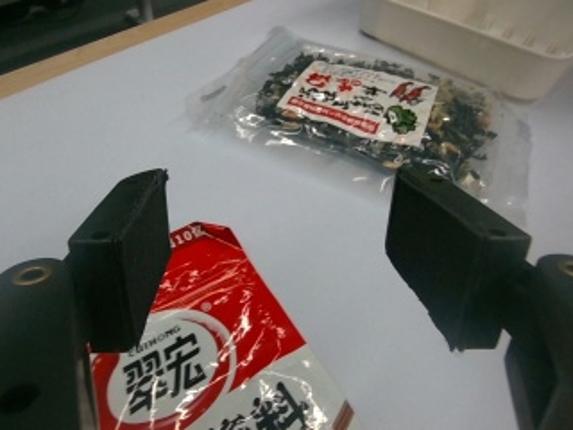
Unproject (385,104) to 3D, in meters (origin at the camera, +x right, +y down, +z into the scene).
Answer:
(0.084, -0.094, 0.339)

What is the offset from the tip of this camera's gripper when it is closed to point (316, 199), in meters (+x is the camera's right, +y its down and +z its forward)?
(0.026, -0.007, 0.187)

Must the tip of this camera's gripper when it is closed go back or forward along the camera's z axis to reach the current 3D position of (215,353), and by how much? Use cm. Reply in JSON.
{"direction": "forward", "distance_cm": 10.3}

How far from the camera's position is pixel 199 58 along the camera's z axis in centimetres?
41.0

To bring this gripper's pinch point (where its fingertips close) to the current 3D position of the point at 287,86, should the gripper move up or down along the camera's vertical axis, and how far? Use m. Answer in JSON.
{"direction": "up", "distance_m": 0.111}

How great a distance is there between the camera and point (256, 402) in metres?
0.197

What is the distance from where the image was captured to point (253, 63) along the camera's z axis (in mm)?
389

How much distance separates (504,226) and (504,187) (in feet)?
0.857

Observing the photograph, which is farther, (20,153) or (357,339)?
(20,153)

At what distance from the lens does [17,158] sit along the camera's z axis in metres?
0.292

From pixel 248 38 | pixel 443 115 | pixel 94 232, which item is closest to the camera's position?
pixel 94 232

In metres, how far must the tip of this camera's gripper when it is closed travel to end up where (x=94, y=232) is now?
0.049

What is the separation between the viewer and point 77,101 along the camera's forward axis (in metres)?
0.345

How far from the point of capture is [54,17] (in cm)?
179.0

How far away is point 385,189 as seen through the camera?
0.992 ft

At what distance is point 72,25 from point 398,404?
83.98 inches

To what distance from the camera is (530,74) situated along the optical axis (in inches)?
14.80

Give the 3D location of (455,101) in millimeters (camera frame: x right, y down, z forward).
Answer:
(148, -100, 354)

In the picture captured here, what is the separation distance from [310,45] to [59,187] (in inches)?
11.70

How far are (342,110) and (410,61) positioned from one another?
0.158 meters

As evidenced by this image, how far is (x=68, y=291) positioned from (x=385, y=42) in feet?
1.538

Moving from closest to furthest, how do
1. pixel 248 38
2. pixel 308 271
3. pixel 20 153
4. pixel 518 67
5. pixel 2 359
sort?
pixel 2 359 → pixel 308 271 → pixel 20 153 → pixel 518 67 → pixel 248 38

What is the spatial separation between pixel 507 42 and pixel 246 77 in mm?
241

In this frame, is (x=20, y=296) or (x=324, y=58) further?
(x=324, y=58)

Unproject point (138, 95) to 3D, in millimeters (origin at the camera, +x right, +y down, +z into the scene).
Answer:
(-141, -113, 359)

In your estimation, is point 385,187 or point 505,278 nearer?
point 505,278

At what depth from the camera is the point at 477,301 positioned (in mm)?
81
